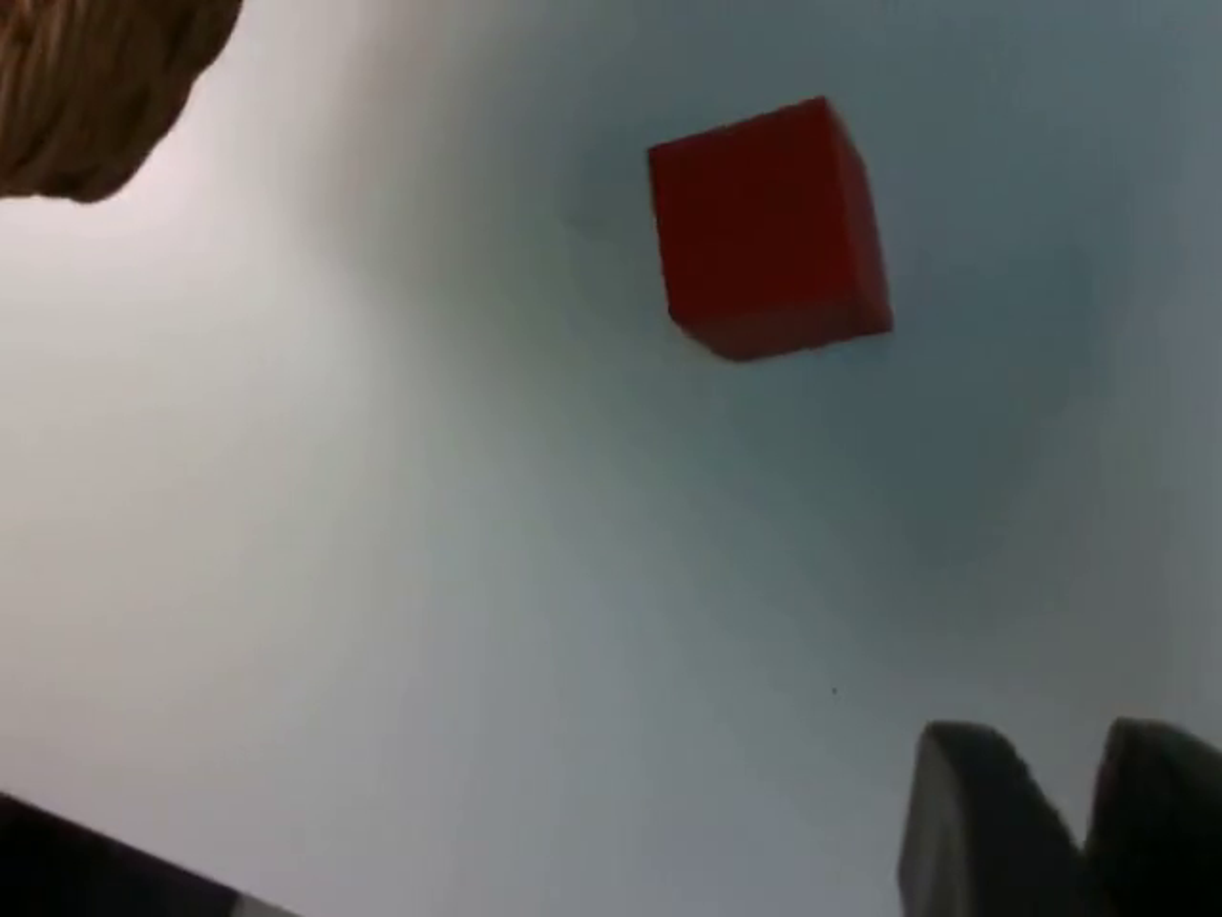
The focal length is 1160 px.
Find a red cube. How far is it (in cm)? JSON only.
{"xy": [768, 230], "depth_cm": 29.2}
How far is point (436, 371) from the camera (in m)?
0.390
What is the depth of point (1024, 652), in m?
0.305
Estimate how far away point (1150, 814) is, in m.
0.111
